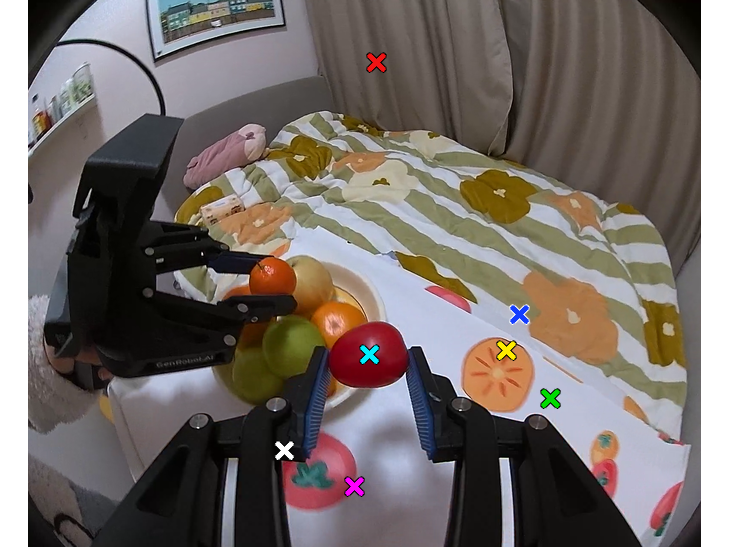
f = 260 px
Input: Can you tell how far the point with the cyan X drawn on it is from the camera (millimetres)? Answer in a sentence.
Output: The range from the camera to the point with the cyan X drawn on it is 106 mm.
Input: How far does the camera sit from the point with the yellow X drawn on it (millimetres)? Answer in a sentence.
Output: The point with the yellow X drawn on it is at a depth of 244 mm.
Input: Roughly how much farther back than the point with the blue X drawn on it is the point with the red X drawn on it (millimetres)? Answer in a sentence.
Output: The point with the red X drawn on it is farther from the camera than the point with the blue X drawn on it by 589 mm.
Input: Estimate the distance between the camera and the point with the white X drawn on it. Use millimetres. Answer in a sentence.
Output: The point with the white X drawn on it lies at roughly 62 mm from the camera.
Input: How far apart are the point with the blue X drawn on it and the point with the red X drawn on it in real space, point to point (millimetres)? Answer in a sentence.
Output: The distance from the point with the blue X drawn on it to the point with the red X drawn on it is 1353 mm.
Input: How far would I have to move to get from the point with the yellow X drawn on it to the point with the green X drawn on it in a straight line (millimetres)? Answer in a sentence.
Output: The Euclidean distance from the point with the yellow X drawn on it to the point with the green X drawn on it measures 75 mm.
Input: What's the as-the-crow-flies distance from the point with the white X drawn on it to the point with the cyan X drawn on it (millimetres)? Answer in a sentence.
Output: Taking depth into account, the point with the white X drawn on it and the point with the cyan X drawn on it are 54 mm apart.
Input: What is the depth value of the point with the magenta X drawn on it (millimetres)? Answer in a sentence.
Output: Relative to the camera, the point with the magenta X drawn on it sits at a depth of 170 mm.
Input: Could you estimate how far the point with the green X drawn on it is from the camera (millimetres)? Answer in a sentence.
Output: The distance from the camera to the point with the green X drawn on it is 196 mm.
